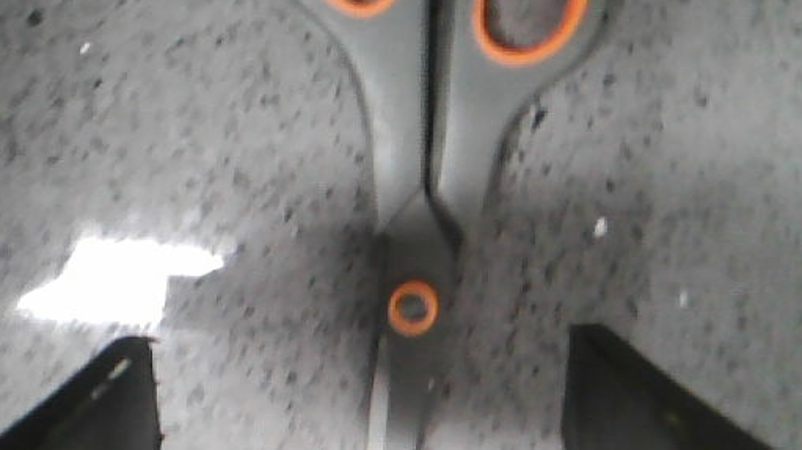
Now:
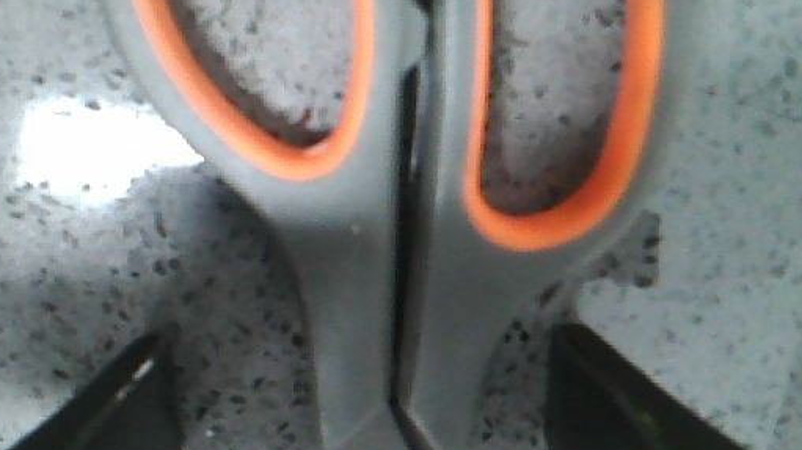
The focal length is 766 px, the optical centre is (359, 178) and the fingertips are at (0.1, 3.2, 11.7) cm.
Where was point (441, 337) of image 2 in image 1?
[460, 132]
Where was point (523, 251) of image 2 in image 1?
[514, 67]
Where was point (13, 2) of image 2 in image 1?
out of view
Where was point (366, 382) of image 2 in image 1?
[408, 169]
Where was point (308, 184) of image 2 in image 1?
[368, 20]
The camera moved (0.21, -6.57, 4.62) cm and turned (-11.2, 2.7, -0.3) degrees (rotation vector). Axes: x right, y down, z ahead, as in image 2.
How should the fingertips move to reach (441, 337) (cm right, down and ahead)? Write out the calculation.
Match in image 1: (460, 132)
Lens distortion: small
Corrected for the turn = (460, 132) rotated by (11.2, -2.7, 0.3) degrees = (427, -21)
Shift in y = -21 - 337 = -358 px
Pixels from centre = -21 - 178 = -199 px
Depth = (focal length * move down - pixels from centre * move ahead) / shift = (766 * (-6.57) - (-199) * 4.62) / (-358) = (-5032.62 - (-919.38)) / (-358) = -4113.24 / (-358) = 11.5 cm
Right of the camera = (x - centre x) * depth / focal length = (441 - 359) * 11.5 / 766 = 1.2 cm
Down from the camera = (y - centre y) * depth / focal length = (337 - 178) * 11.5 / 766 = 2.4 cm
From the fingertips = (right, down, depth) - fingertips = (1.2, 2.4, 11.5) - (0.1, 3.2, 11.7) = (1.1, -0.8, -0.2) cm
Between the fingers? yes
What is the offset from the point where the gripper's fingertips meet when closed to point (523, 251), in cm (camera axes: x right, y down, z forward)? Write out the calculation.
Match in image 1: (514, 67)
Lens distortion: small
Corrected for the turn = (514, 67) rotated by (11.2, -2.7, 0.3) degrees = (484, -90)
Shift in y = -90 - 251 = -341 px
Pixels from centre = -90 - 178 = -268 px
Depth = (focal length * move down - pixels from centre * move ahead) / shift = (766 * (-6.57) - (-268) * 4.62) / (-341) = (-5032.62 - (-1238.16)) / (-341) = -3794.46 / (-341) = 11.1 cm
Right of the camera = (x - centre x) * depth / focal length = (523 - 359) * 11.1 / 766 = 2.4 cm
Down from the camera = (y - centre y) * depth / focal length = (251 - 178) * 11.1 / 766 = 1.1 cm
From the fingertips = (right, down, depth) - fingertips = (2.4, 1.1, 11.1) - (0.1, 3.2, 11.7) = (2.3, -2.1, -0.6) cm
Between the fingers? no
